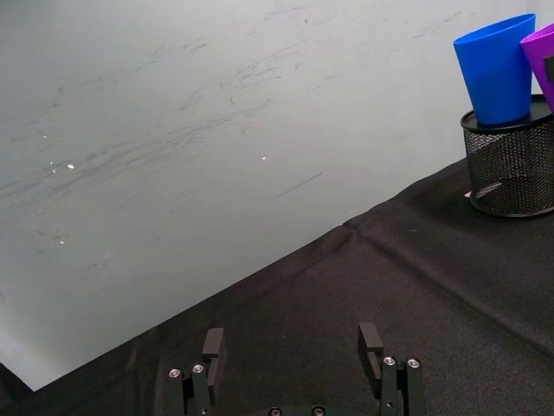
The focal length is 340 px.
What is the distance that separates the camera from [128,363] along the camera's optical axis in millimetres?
358

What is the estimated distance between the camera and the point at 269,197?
72.3cm

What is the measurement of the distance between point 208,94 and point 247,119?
0.085m

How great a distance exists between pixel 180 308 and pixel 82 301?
0.615 feet

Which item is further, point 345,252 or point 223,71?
point 223,71

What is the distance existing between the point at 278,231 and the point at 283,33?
1.310 ft

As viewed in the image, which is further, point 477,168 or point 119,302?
point 119,302

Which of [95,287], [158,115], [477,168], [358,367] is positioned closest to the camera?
[358,367]

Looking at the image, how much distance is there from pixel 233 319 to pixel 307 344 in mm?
97

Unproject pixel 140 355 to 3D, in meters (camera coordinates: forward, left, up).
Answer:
(0.362, 0.148, -0.163)

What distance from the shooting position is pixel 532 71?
0.292m

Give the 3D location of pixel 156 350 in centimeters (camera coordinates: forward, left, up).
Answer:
(36.1, 13.0, -15.7)

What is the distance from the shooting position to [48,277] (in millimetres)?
615

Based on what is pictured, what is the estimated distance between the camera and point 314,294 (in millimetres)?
350

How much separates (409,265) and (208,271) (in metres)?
0.484

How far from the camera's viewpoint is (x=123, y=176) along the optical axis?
0.611 metres

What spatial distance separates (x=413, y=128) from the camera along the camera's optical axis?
31.60 inches

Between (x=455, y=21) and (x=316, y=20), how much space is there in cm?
34.8

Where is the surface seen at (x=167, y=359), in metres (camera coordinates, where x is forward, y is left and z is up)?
(0.343, 0.113, -0.158)

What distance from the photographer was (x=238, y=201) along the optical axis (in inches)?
27.60

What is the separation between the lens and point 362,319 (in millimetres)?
299

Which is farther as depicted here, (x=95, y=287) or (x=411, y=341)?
(x=95, y=287)

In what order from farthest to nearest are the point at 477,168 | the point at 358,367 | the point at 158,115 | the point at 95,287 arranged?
1. the point at 95,287
2. the point at 158,115
3. the point at 477,168
4. the point at 358,367
